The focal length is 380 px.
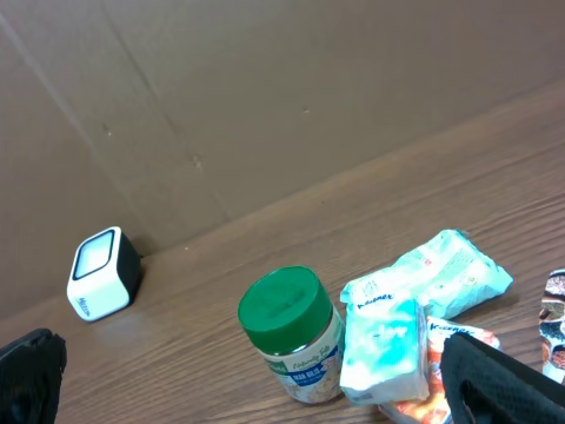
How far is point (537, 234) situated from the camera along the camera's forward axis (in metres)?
0.34

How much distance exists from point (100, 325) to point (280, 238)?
0.984 feet

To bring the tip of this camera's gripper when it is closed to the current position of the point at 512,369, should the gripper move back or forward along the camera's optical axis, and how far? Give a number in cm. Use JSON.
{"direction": "back", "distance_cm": 2.0}

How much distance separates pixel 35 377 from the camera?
0.08 meters

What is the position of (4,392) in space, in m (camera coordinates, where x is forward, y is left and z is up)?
(0.071, 0.055, -0.036)

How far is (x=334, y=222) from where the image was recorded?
1.657ft

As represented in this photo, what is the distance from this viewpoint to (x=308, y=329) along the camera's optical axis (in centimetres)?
25.6

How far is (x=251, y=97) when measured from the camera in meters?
0.57

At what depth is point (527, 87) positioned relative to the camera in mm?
567

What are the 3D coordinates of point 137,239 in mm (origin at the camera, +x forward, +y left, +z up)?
(687, 268, -51)

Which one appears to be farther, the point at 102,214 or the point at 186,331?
the point at 102,214

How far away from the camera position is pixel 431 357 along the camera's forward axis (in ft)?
0.82

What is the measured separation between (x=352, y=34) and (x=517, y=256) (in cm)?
36.3

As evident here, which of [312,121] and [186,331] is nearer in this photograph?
[186,331]

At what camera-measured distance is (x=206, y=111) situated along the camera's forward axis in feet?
1.91

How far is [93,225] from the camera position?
67.6 centimetres

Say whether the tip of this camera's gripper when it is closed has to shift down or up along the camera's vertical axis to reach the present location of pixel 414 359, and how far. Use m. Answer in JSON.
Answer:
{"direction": "down", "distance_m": 0.052}

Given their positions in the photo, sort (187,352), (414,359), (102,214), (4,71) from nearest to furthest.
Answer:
(414,359) → (187,352) → (4,71) → (102,214)

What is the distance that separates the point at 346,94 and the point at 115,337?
0.47m

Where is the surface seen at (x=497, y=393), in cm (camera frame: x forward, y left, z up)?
(7.6, -4.2, -3.5)

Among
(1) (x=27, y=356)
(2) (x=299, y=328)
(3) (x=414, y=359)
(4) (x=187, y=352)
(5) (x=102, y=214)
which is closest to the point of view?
(1) (x=27, y=356)

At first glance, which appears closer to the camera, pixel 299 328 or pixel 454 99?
pixel 299 328

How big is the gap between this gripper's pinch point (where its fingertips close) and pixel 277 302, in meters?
0.18

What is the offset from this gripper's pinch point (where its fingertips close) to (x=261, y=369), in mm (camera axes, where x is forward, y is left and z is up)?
(249, 13, -107)

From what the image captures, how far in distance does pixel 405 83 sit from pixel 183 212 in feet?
1.35

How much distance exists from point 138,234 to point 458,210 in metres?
0.53

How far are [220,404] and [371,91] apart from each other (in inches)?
18.05
